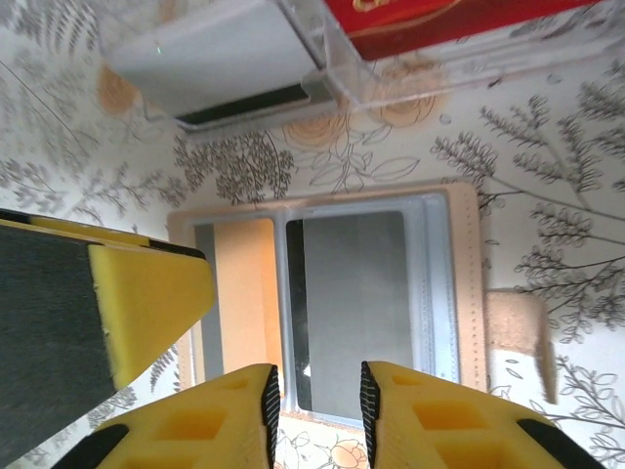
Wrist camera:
the dark grey card at column 356, row 304 z-depth - 6 inches
line length the dark grey card at column 356, row 304 to the orange credit card at column 245, row 294 - 2 inches
camera range to the surface at column 562, row 185 - 5 inches
the orange credit card at column 245, row 294 depth - 7 inches
depth reading for the surface at column 270, row 151 - 7 inches
the surface at column 256, row 99 distance to camera - 7 inches
depth reading for the surface at column 535, row 210 - 5 inches
